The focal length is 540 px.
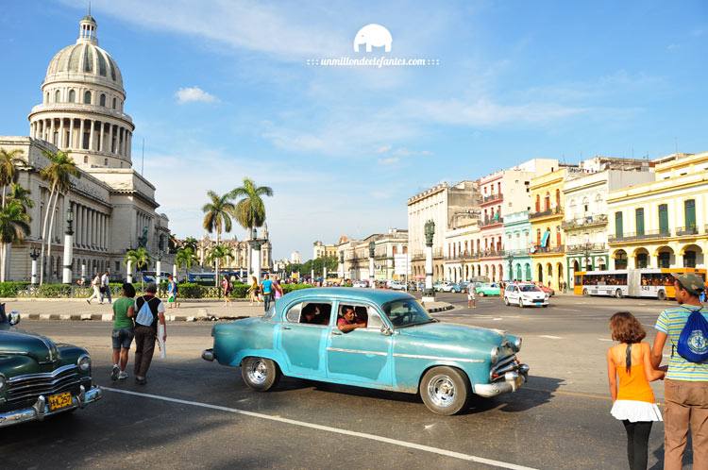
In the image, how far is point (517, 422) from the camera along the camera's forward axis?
6.67 m

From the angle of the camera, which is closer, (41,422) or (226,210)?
(41,422)

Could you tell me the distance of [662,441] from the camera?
589 centimetres

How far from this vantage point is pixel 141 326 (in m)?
8.89

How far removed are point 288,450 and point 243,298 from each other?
97.5 feet

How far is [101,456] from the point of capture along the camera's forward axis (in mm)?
5359

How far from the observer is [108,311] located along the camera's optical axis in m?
25.0

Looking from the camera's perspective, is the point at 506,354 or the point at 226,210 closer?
the point at 506,354

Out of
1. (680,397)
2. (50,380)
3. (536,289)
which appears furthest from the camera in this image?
(536,289)

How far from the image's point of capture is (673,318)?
406cm

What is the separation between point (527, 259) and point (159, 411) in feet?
210

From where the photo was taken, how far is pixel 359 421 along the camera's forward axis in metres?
6.65

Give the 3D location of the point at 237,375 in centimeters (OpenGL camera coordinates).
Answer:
(-208, -251, -967)

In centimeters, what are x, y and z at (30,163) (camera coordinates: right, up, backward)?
(-3495, 770, -5847)

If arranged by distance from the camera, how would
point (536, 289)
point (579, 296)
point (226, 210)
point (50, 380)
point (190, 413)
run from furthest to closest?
point (226, 210) > point (579, 296) > point (536, 289) > point (190, 413) > point (50, 380)

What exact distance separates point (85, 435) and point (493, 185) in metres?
73.9

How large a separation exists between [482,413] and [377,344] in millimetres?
1635

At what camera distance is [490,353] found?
21.8 ft

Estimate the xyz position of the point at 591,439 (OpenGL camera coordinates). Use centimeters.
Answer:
(261, -225, -595)

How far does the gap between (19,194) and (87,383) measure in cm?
5074

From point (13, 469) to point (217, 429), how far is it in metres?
2.02

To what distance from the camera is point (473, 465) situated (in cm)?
509

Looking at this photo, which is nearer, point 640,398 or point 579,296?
point 640,398
